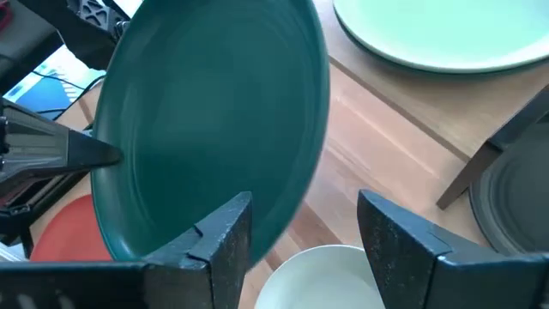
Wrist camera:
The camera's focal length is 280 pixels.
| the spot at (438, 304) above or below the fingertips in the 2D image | Below. |
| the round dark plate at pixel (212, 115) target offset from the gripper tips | Left by 2 in; up by 1 in; forward by 3 in. |
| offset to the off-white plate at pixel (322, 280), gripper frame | Right by 2 in; down by 8 in; forward by 6 in. |
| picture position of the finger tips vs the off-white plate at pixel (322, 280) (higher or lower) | Higher. |
